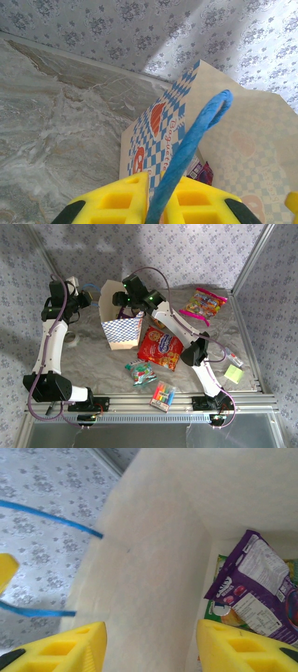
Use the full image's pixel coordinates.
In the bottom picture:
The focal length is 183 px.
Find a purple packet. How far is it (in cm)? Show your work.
Location: (261, 583)
Edges: (247, 625), (287, 566)
Size in pixels = √((287 − 247)² + (625 − 566)²) = 71 px
Real size ≈ 10.1 cm
Depth = focal length × real size ÷ size in pixels = 183 × 10.1 ÷ 71 = 26.0 cm
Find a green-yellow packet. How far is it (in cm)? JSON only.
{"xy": [222, 611], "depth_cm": 31.5}
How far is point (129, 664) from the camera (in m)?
0.225
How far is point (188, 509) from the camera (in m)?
0.264
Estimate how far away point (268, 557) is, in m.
0.245
